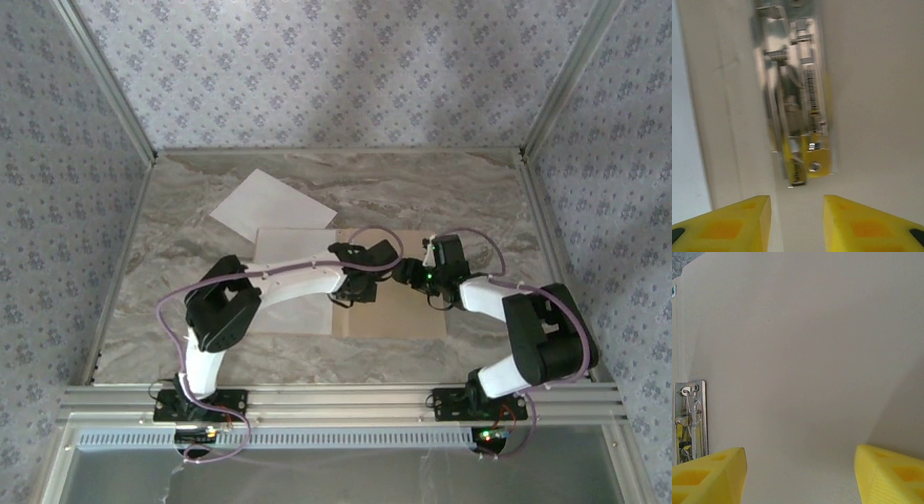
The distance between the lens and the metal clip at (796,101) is 12.2 cm.
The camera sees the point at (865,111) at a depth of 12.5 cm.
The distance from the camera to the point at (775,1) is 11.3 cm.
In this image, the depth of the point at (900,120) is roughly 12.6 cm.
